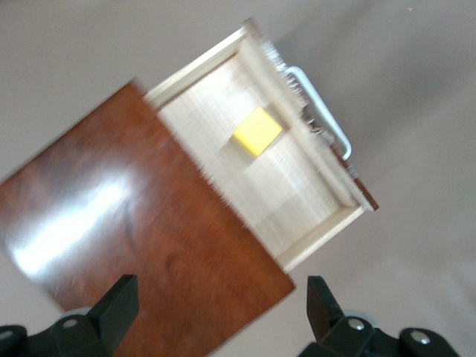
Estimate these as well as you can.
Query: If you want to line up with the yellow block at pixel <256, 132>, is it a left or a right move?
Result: Right
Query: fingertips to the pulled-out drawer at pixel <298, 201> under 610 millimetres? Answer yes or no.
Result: Yes
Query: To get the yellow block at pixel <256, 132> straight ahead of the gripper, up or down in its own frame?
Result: Up
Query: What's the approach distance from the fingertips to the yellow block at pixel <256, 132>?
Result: Roughly 35.6 centimetres
